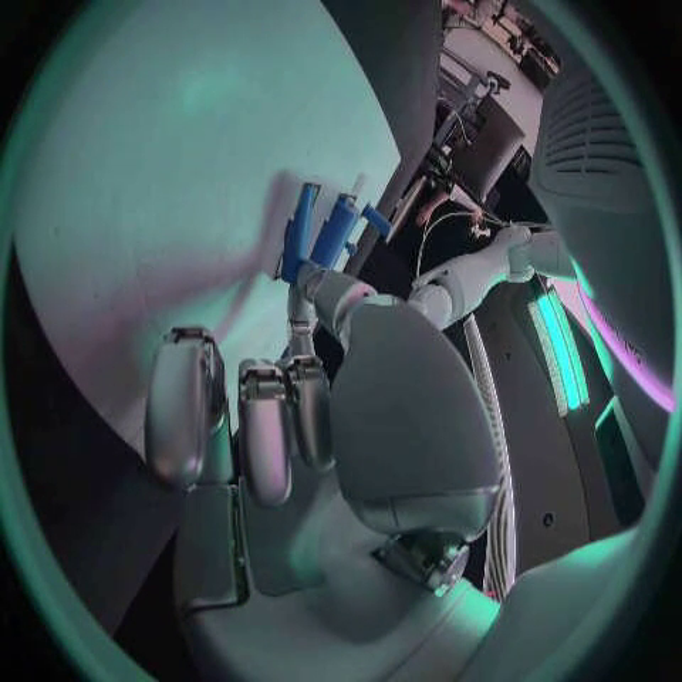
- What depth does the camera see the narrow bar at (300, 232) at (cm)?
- Approximately 10.0 centimeters
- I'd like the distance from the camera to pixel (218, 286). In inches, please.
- Approximately 3.5 inches
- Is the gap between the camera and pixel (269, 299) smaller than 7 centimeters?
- Nope
